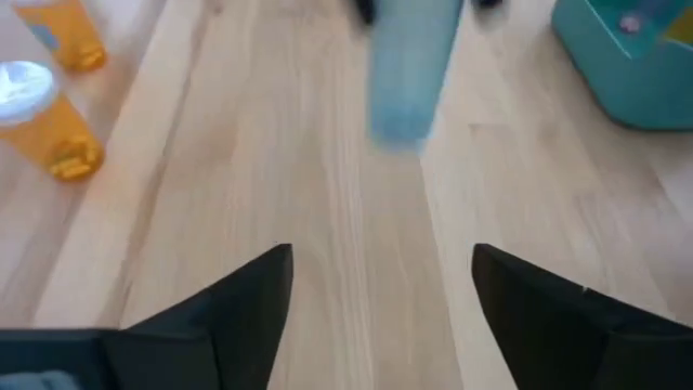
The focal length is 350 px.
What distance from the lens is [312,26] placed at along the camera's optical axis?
0.35 meters

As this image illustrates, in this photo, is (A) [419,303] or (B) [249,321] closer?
(B) [249,321]

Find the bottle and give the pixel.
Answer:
[409, 75]

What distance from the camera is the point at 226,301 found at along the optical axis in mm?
67

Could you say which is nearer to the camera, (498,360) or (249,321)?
(249,321)

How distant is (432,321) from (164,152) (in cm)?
22.0

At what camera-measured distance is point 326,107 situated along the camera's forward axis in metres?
0.29

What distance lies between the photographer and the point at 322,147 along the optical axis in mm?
269

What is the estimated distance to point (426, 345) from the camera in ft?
0.65

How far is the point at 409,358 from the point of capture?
0.19m

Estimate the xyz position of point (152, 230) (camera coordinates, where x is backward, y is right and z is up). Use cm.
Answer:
(-22.4, -12.6, -2.2)

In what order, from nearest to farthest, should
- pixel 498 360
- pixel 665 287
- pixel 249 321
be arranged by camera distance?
1. pixel 249 321
2. pixel 498 360
3. pixel 665 287

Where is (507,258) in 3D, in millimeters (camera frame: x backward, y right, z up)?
(-93, 42, -16)

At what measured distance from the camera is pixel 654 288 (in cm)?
22.3

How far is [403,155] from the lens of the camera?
0.885 feet

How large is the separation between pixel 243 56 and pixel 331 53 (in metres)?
0.08

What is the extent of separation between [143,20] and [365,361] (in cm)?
37.2

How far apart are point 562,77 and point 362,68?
7.59 inches
